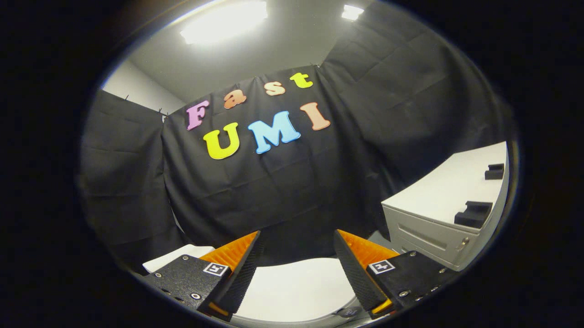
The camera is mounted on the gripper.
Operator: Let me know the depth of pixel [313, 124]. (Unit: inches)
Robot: 45.3 in.
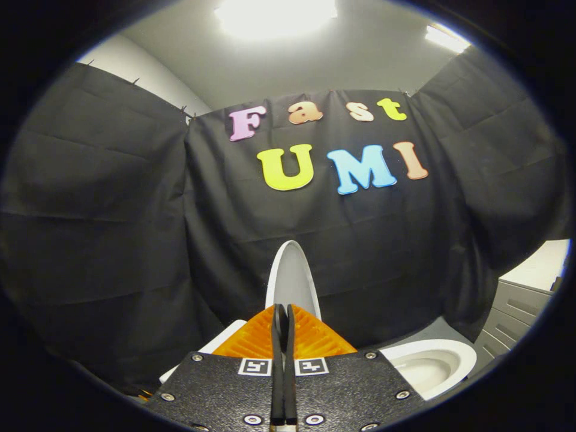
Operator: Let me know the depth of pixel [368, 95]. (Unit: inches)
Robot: 44.5 in.
